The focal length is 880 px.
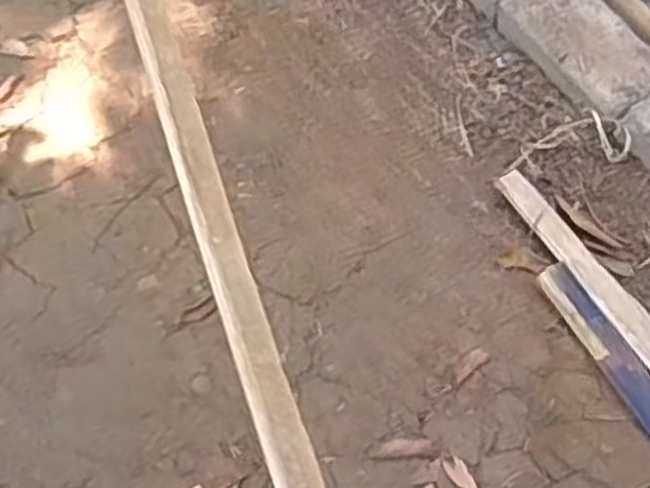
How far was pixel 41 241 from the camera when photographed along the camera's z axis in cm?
106.7

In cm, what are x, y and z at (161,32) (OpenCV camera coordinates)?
(-8.7, -11.7, 50.8)

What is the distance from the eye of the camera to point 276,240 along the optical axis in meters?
1.015

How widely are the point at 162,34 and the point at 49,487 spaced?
572mm

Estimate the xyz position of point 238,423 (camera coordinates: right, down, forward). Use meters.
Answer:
(-0.083, 0.180, 0.918)

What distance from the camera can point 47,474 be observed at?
931 millimetres

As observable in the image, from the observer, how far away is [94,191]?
109.0 cm

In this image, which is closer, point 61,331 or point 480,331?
point 480,331

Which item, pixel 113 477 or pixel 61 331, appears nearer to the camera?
pixel 113 477

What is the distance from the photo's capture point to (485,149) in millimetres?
1024

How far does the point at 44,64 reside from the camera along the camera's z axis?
121.1 centimetres

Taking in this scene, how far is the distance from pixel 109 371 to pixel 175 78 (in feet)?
1.778

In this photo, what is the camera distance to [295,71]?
1.131 m

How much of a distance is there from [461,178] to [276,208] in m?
0.214

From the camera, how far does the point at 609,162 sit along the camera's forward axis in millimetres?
958

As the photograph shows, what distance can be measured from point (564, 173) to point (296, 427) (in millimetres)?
649

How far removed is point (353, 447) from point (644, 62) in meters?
0.537

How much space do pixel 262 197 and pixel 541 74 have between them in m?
0.357

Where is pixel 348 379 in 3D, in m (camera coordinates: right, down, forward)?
(0.027, 0.138, 0.916)

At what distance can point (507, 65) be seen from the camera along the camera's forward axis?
3.435ft
